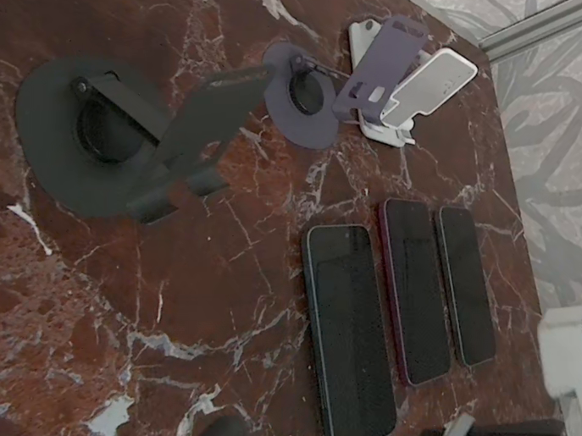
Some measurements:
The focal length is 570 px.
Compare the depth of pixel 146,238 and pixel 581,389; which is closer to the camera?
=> pixel 581,389
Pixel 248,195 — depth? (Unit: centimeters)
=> 41.1
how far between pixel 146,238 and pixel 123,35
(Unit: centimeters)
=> 11.3
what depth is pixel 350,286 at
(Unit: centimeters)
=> 44.7
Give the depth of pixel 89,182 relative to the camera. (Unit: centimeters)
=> 33.9
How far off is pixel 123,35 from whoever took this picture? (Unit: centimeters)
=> 37.0
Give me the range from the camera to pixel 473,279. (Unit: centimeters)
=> 59.1
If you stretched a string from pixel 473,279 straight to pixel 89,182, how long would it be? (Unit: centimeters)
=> 39.2
